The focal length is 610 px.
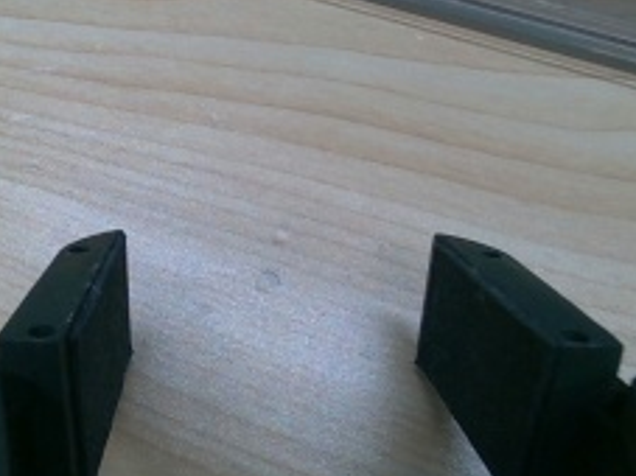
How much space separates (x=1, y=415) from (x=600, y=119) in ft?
0.47

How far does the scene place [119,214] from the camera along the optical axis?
0.12 metres

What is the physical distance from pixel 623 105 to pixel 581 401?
10.6 centimetres

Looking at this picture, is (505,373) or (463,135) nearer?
(505,373)

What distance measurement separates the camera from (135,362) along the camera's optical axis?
107 millimetres

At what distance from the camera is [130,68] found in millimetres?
142

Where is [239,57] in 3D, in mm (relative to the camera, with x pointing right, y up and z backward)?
(-19, 44, -148)

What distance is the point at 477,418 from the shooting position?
0.268 ft

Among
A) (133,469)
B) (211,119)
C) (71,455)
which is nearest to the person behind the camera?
(71,455)

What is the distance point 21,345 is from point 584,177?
0.12 metres

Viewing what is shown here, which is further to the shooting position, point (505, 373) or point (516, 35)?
point (516, 35)

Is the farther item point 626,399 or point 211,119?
point 211,119

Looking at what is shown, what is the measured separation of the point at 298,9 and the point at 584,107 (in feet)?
0.24

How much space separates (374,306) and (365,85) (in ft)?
0.19

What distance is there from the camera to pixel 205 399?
0.10m

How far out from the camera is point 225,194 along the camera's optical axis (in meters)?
0.13

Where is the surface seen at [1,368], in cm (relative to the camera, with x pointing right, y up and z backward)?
(-3.5, -1.5, -6.3)

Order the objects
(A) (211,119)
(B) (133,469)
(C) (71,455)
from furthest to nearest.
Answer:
1. (A) (211,119)
2. (B) (133,469)
3. (C) (71,455)

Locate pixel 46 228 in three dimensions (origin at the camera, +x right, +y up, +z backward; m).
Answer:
(-0.055, 0.002, -0.118)

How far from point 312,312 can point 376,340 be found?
1.3cm

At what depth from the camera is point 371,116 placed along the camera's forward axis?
0.14 m

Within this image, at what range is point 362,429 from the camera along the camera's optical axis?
0.11 metres

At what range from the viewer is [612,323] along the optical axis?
0.412 feet
